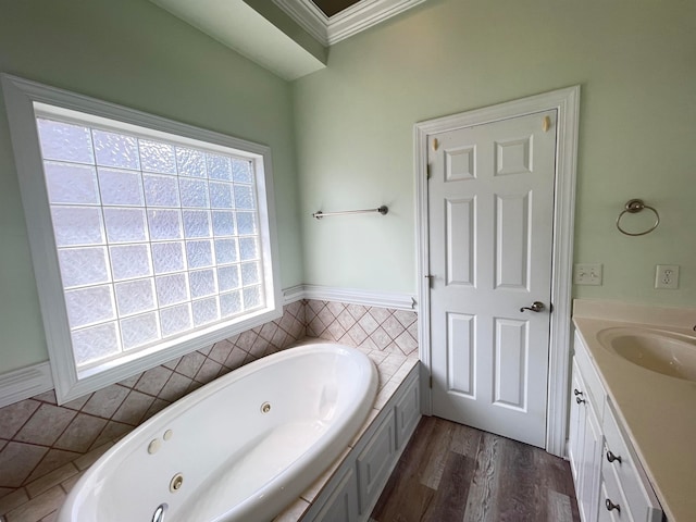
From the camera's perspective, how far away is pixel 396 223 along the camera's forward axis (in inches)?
78.4

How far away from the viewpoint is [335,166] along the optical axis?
7.17ft

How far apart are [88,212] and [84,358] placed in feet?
2.40

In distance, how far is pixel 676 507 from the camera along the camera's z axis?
51 centimetres

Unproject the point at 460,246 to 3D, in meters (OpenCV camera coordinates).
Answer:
(0.72, -0.09, 1.77)

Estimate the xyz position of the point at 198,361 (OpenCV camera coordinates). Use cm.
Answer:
(-93, 63, 172)

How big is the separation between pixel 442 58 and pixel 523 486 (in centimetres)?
250

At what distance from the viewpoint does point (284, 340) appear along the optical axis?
2307mm

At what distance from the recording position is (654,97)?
1.27m

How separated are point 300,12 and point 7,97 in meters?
1.59

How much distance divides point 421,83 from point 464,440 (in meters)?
2.35

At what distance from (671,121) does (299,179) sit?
2.20 meters

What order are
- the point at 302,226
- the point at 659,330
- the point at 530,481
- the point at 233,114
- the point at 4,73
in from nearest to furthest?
the point at 4,73 < the point at 659,330 < the point at 530,481 < the point at 233,114 < the point at 302,226

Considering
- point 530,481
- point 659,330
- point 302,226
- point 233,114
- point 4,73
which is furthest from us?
point 302,226

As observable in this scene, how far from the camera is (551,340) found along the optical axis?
62.6 inches

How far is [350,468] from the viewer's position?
1.22 m

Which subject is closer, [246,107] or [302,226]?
[246,107]

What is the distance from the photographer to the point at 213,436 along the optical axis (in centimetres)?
158

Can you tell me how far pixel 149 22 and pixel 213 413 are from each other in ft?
7.16

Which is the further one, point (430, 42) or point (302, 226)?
point (302, 226)

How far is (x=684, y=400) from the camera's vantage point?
77cm

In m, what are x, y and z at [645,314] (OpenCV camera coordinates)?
(1.46, 0.26, 1.35)

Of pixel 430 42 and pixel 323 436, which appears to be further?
pixel 430 42
